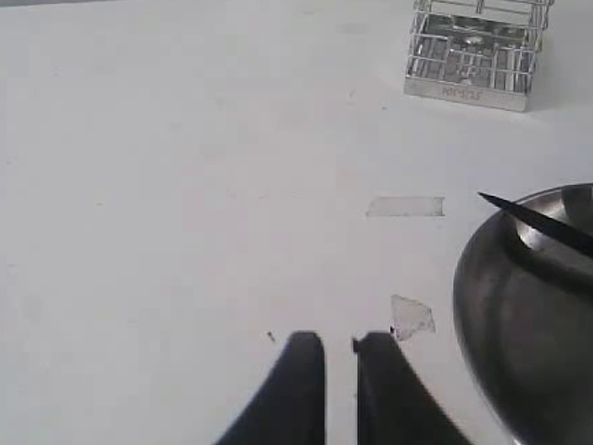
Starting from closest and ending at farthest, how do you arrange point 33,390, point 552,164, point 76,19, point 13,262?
1. point 33,390
2. point 13,262
3. point 552,164
4. point 76,19

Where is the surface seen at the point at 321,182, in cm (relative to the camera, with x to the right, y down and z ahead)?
(1.6, -2.5, 42.7)

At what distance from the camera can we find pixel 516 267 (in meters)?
0.362

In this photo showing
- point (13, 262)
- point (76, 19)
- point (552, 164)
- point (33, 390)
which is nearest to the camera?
point (33, 390)

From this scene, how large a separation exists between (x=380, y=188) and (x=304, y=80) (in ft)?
0.522

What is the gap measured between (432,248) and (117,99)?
274mm

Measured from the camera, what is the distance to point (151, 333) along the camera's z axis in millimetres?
324

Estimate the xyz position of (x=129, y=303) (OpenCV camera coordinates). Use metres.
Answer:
(-0.082, 0.040, 0.340)

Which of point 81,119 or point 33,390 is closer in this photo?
point 33,390

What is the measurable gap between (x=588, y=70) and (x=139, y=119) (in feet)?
1.235

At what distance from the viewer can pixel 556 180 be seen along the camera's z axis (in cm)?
43.5

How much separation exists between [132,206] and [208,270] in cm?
7.7

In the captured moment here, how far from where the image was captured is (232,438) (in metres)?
0.083

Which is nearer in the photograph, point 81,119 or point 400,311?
point 400,311

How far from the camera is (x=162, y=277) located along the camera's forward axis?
0.356m

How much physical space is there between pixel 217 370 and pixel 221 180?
15.4 cm

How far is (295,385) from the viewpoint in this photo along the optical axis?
9.7 centimetres

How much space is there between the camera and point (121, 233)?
38.5 cm

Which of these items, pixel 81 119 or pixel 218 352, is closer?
pixel 218 352

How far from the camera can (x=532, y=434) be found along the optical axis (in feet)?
0.908

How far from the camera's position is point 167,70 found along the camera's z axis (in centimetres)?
55.5

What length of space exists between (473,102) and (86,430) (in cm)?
36.4

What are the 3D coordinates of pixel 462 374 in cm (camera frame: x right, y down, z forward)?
(7.5, 6.9, 30.4)
